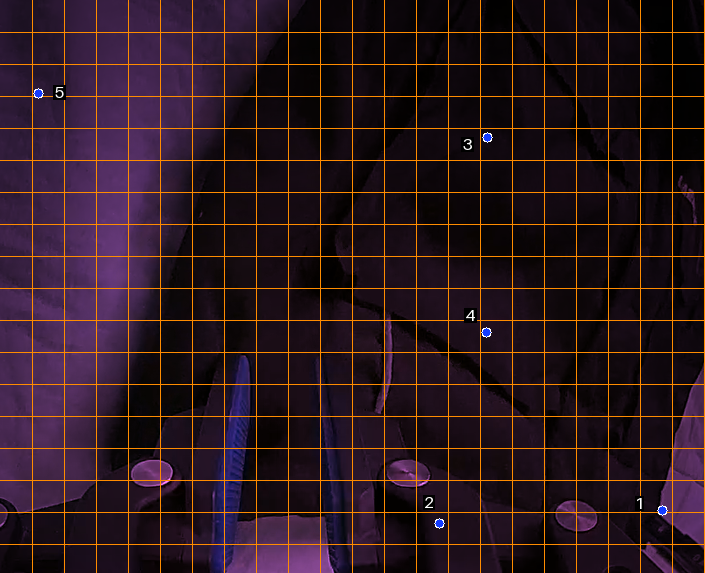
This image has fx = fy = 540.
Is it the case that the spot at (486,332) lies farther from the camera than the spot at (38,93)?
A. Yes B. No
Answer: A.
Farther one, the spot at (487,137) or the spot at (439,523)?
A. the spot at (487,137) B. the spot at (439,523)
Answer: A.
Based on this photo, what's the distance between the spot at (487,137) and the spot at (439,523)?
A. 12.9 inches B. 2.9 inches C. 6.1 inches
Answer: C.
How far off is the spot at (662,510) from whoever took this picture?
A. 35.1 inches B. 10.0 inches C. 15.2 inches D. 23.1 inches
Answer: D.
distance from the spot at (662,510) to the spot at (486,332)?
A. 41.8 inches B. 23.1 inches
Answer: B.
